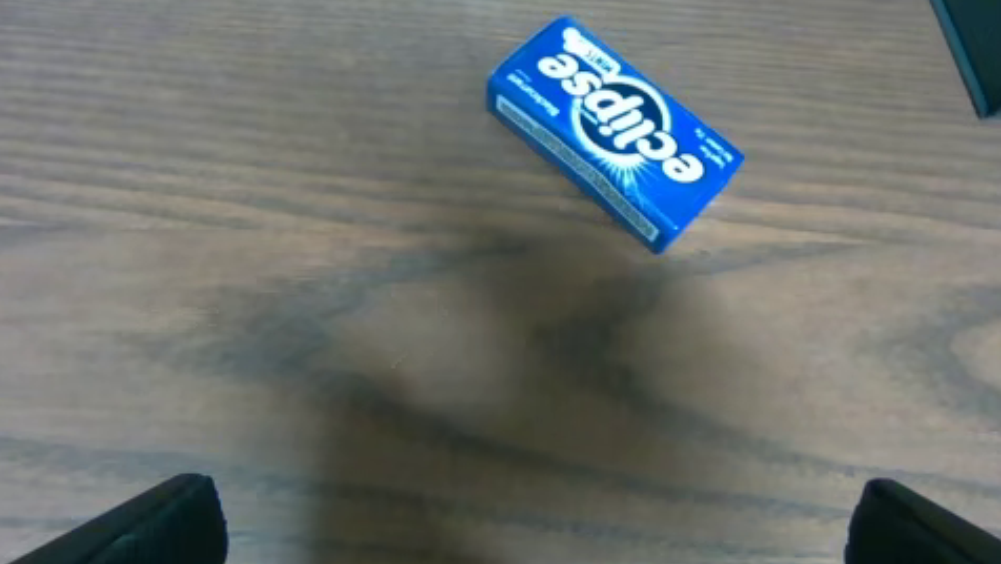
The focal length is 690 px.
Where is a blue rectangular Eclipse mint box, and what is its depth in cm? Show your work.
Location: (625, 142)
Edge pixels: (518, 48), (703, 207)
Apparent size = √((703 - 518)² + (207 - 48)²) = 244 px
Physical size ≈ 7.7 cm
Distance from the camera = focal length × physical size / apparent size = 690 × 7.7 / 244 = 21.8 cm
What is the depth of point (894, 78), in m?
0.252
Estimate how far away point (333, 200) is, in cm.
21.9
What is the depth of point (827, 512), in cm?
19.5
